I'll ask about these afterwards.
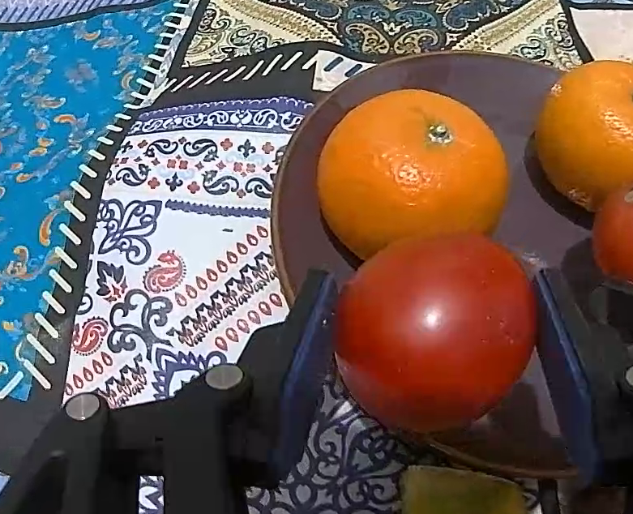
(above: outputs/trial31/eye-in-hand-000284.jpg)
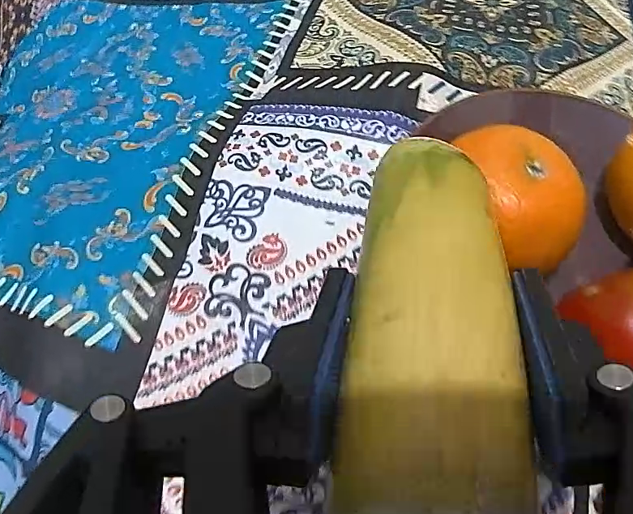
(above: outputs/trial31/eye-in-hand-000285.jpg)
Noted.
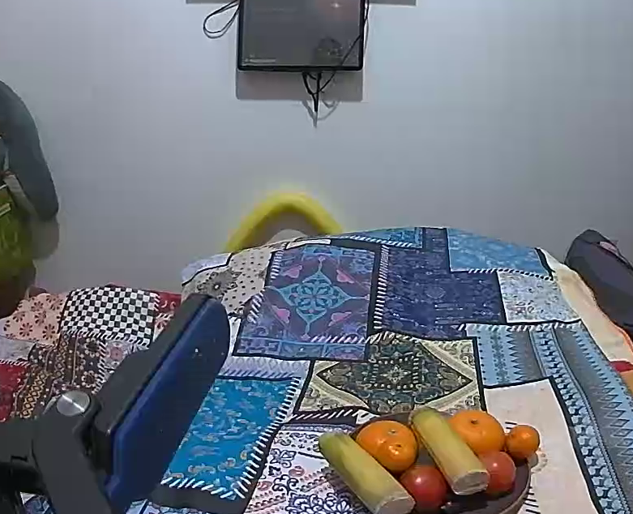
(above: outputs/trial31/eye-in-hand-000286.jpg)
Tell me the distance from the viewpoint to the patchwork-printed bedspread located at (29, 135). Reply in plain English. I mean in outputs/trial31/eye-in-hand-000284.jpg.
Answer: I'd say 0.232 m.
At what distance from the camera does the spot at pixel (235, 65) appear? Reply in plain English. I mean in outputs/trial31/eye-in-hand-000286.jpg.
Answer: Maybe 1.509 m.
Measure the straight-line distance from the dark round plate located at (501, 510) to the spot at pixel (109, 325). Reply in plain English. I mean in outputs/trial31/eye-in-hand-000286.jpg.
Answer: Somewhere around 0.892 m.
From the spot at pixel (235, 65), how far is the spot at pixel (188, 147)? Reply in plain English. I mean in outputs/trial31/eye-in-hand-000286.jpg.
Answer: About 0.309 m, straight-line.
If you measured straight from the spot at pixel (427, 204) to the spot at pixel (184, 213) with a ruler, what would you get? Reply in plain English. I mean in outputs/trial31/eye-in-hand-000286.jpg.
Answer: Close to 0.844 m.
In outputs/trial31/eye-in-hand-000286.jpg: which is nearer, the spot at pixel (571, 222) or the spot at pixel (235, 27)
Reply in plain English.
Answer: The spot at pixel (235, 27) is nearer the lens.
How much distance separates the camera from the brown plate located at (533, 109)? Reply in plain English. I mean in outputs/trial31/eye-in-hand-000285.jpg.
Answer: Its depth is about 0.231 m.
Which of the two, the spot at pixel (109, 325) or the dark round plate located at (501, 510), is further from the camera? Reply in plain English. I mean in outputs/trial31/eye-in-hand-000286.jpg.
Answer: Looks like the spot at pixel (109, 325).
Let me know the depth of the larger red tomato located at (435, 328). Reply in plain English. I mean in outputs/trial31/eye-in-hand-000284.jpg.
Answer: Somewhere near 0.096 m.
